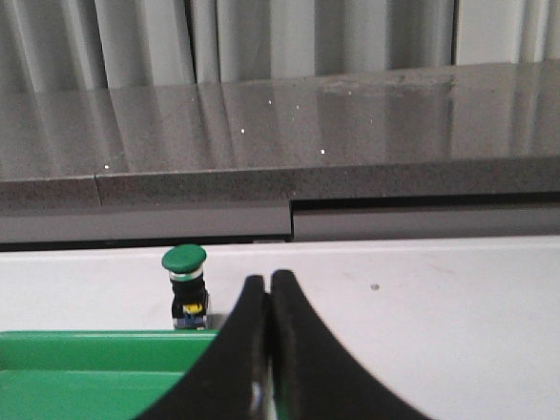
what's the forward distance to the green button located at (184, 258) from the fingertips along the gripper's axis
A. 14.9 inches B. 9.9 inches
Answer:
B
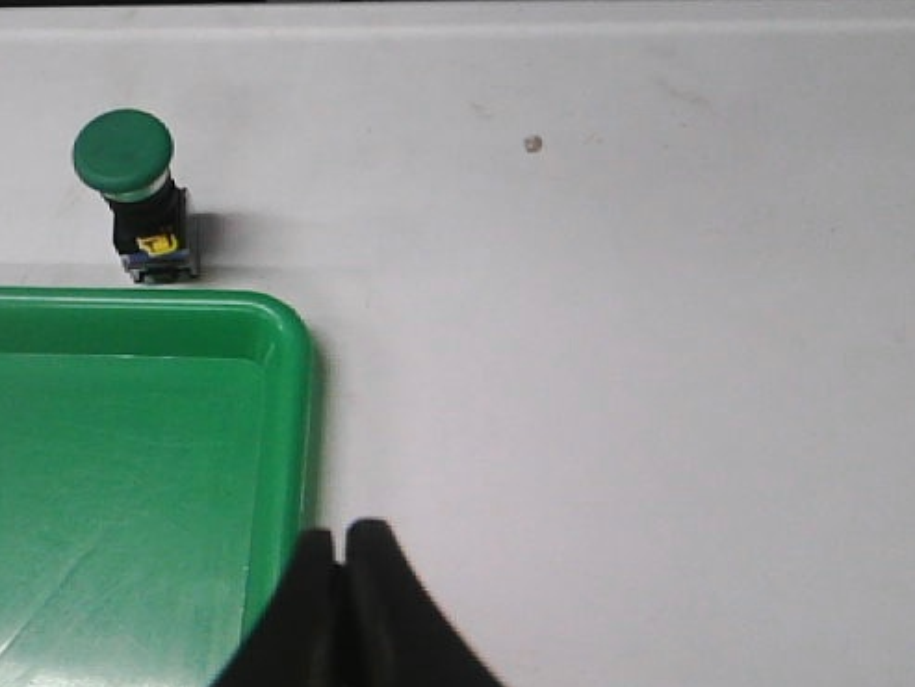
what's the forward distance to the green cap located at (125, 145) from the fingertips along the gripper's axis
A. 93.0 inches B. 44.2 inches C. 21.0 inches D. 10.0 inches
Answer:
D
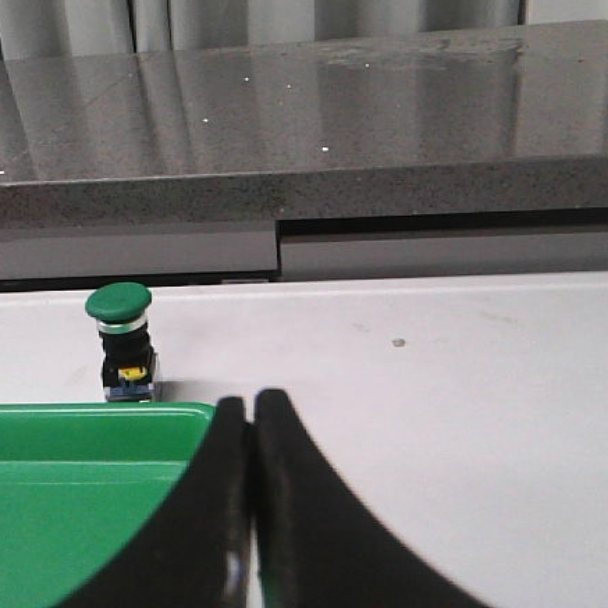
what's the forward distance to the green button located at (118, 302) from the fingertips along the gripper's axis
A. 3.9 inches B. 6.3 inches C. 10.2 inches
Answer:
C
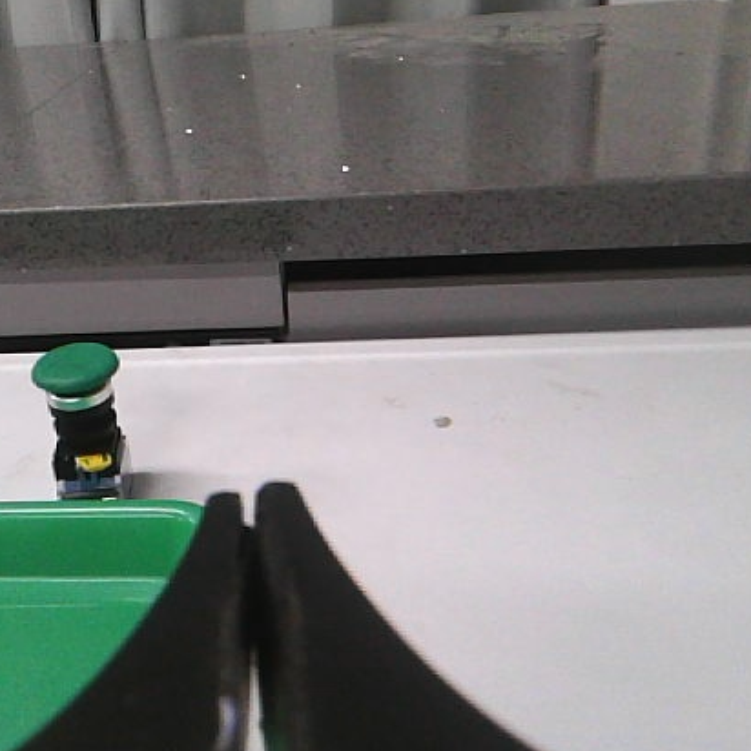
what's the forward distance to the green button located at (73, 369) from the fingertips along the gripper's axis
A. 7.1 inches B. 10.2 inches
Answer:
B
